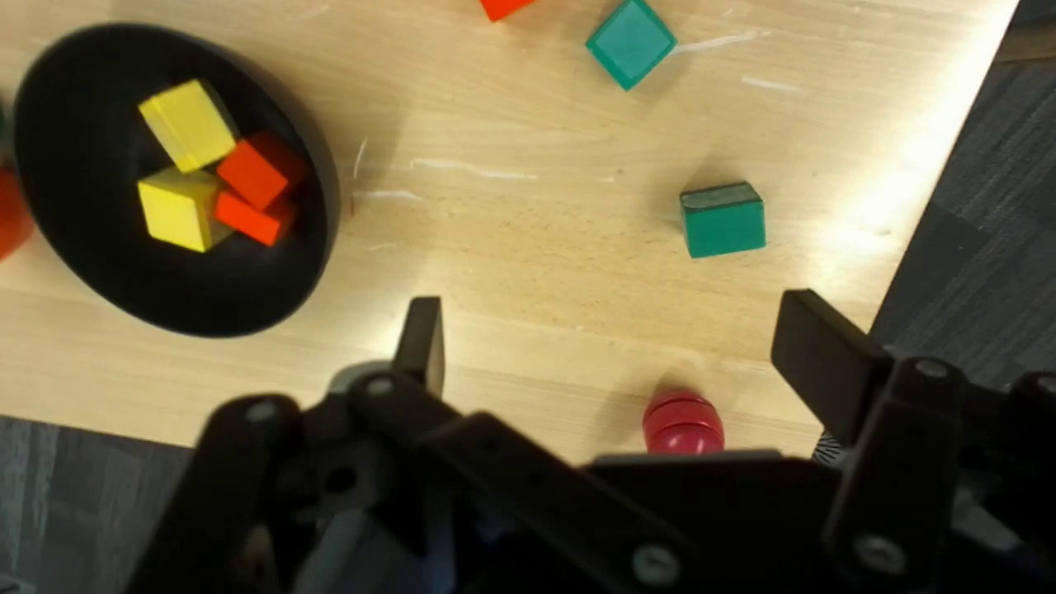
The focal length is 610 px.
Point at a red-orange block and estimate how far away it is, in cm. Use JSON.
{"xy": [261, 170], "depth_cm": 34.4}
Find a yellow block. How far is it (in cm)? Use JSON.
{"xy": [181, 112], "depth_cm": 33.4}
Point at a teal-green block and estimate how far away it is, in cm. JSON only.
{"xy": [723, 221], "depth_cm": 33.5}
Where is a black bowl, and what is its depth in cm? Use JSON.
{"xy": [225, 291], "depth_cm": 38.5}
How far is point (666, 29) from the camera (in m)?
0.31
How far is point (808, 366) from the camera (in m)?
0.14
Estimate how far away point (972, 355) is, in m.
1.25
